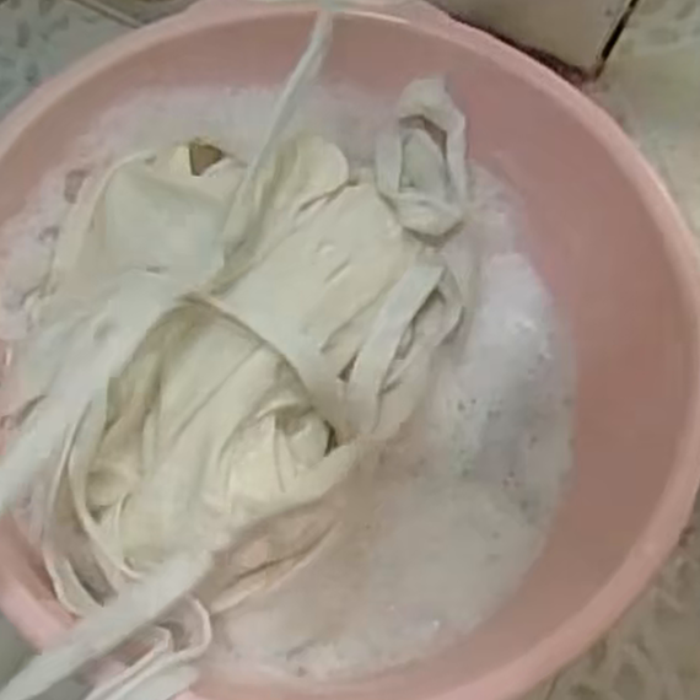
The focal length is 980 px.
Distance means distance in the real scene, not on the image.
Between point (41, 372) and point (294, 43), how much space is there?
7.24 inches

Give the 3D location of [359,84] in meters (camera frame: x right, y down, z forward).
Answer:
(0.004, -0.122, 0.468)

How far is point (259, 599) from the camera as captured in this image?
0.399 metres

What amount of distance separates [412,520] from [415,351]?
78 mm

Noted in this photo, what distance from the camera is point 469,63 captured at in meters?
0.452

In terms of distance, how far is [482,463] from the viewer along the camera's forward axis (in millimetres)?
467

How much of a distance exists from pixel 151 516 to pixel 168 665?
0.063m

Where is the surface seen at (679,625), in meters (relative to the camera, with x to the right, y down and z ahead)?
(0.159, 0.134, 0.470)

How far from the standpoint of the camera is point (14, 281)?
423 millimetres

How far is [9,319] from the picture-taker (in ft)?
1.382

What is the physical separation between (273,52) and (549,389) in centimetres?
20.5

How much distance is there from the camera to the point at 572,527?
444 mm

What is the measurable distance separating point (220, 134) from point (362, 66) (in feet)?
0.236

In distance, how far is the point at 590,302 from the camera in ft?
1.519

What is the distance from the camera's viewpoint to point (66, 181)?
0.443 metres

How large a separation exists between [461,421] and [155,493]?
0.554 ft

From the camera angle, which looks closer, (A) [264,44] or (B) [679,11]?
(A) [264,44]

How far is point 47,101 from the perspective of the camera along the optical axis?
0.416 metres

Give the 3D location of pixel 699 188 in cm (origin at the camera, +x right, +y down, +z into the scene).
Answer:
(20.0, -9.1, 58.1)
